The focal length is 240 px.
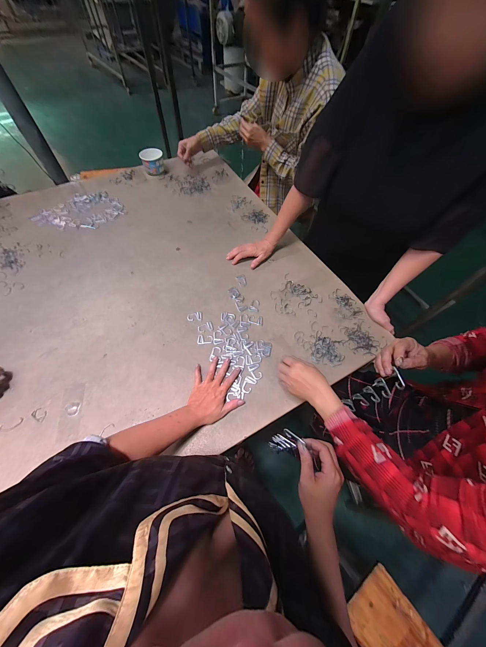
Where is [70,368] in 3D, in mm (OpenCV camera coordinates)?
(-447, 116, 610)

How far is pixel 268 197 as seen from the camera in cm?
114.9

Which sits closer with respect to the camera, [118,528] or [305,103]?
[118,528]

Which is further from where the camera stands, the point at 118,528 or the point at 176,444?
the point at 176,444

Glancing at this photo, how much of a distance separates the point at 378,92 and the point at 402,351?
513mm

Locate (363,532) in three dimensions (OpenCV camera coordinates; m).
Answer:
(0.620, 1.072, 1.207)

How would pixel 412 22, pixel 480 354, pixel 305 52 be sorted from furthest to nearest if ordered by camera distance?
pixel 305 52 → pixel 480 354 → pixel 412 22

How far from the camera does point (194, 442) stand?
534 millimetres

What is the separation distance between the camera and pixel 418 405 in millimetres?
583

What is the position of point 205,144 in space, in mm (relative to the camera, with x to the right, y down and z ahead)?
(-169, -801, 1054)

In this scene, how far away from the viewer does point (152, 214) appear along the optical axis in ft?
3.121

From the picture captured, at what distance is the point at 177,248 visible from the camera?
33.13 inches

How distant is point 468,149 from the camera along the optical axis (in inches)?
17.29

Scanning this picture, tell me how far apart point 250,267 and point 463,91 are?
56.8 centimetres

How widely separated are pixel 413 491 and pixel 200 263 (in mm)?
766

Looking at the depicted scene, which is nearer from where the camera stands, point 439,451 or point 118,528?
point 118,528

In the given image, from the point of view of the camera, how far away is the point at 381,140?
0.515 m

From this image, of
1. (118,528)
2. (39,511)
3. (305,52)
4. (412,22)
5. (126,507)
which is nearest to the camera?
(39,511)

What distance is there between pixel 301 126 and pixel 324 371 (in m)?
0.854

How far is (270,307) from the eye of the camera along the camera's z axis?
2.359 feet

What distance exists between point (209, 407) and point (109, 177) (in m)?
1.159

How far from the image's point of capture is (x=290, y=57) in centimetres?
73.8

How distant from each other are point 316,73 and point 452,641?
183.2 centimetres
